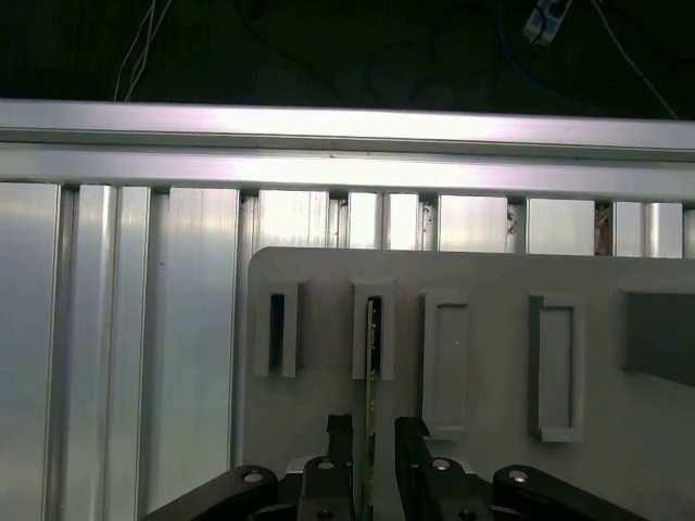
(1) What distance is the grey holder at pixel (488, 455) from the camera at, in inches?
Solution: 7.1 in.
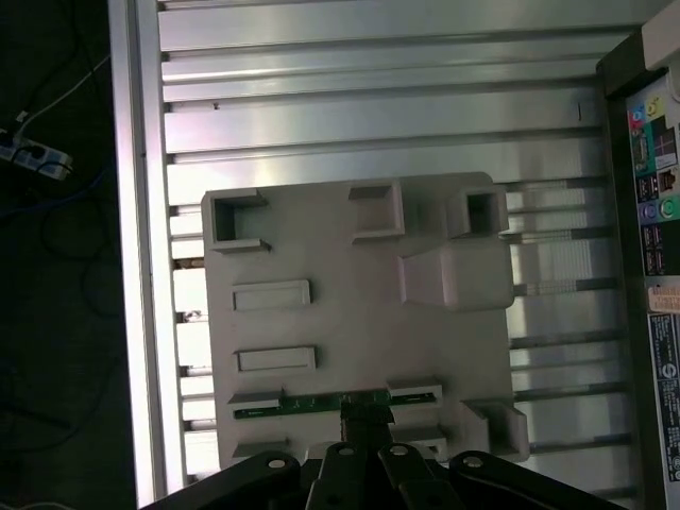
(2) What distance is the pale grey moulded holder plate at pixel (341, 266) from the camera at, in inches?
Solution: 12.1 in.
